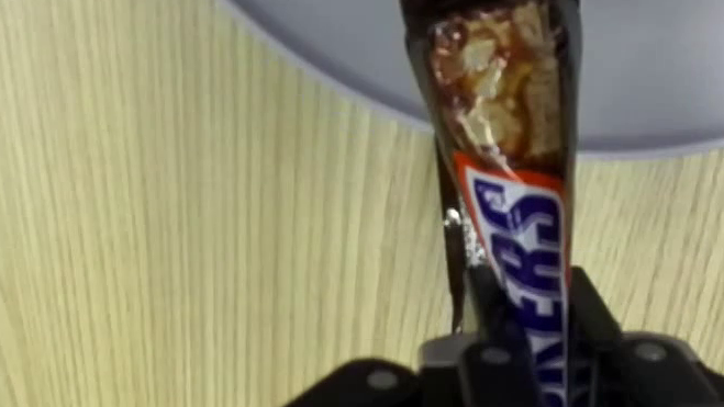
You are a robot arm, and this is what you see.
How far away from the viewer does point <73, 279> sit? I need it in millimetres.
279 mm
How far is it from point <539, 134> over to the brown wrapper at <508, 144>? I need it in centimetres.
0.6 cm
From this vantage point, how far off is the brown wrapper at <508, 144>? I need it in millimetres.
141 mm
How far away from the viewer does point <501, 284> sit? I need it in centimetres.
14.8 cm
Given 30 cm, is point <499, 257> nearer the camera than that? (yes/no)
yes
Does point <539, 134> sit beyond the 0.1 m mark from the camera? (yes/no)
yes
